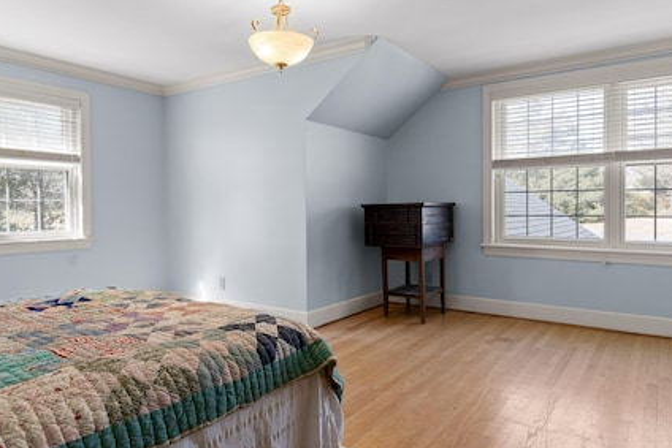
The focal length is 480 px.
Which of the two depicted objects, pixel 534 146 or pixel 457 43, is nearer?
pixel 457 43

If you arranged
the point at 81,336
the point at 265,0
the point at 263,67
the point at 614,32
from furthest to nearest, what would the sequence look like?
1. the point at 263,67
2. the point at 614,32
3. the point at 265,0
4. the point at 81,336

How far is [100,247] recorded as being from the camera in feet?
15.3

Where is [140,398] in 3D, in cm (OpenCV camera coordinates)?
(-54, 48, 133)

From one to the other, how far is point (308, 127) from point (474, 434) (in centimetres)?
282

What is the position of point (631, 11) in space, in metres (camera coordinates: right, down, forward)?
(2.04, -1.47, 3.40)

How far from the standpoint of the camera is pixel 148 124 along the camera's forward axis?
201 inches

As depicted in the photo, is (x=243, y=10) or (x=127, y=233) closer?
(x=243, y=10)

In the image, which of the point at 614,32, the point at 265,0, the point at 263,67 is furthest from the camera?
the point at 263,67

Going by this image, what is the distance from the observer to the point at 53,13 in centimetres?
318

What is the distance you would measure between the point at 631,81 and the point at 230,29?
133 inches

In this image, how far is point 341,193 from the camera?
480cm

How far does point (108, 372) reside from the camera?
4.40 feet

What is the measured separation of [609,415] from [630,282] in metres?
1.97

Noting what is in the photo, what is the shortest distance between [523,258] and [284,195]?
7.78ft

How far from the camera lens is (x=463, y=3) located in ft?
10.5

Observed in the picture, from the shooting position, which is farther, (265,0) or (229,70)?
(229,70)

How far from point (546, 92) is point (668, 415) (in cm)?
295

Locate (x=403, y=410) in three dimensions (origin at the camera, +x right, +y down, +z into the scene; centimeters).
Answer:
(36, 102, 272)

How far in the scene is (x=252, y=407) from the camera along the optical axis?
1687 millimetres

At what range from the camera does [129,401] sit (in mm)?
1301

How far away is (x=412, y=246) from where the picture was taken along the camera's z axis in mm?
4521

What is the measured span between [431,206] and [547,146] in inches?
48.6
